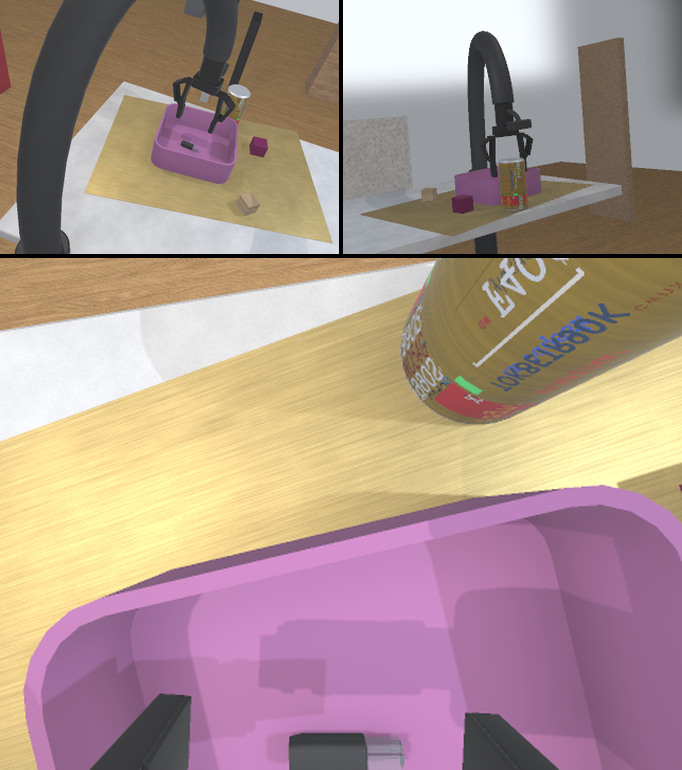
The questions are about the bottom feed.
<question>From the fingertips, how would one move along the gripper's axes to arrive at the plug? (Unit: millimeters) Format: JSON Count right and up and forward as positive.</question>
<answer>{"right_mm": 11, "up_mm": -30, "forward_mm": 45}</answer>
